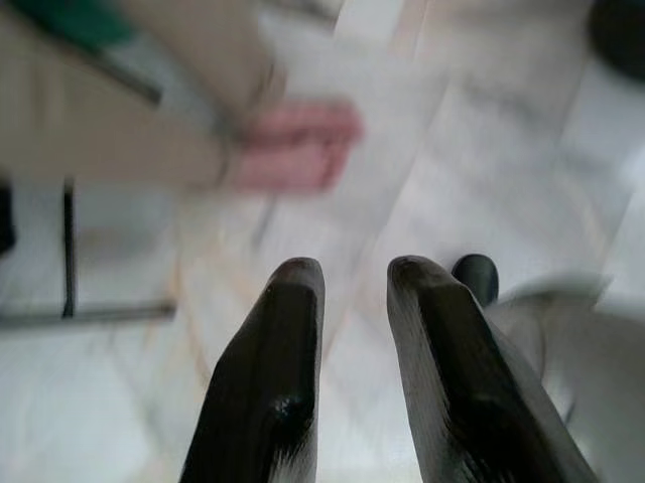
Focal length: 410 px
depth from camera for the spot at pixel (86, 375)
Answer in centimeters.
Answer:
About 77.1 centimetres from the camera.
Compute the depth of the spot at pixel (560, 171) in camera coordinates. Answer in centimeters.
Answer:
It's 64.9 centimetres away.
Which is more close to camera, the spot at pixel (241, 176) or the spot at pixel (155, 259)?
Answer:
I'd say the spot at pixel (241, 176).
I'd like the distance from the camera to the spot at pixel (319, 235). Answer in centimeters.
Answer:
The spot at pixel (319, 235) sits about 68.4 centimetres away.
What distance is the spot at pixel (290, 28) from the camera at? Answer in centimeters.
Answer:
77.6 centimetres from the camera.
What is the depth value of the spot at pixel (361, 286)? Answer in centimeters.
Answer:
The spot at pixel (361, 286) sits about 66.1 centimetres away.
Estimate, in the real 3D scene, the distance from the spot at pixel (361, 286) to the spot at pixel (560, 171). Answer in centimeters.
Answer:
36.5 centimetres
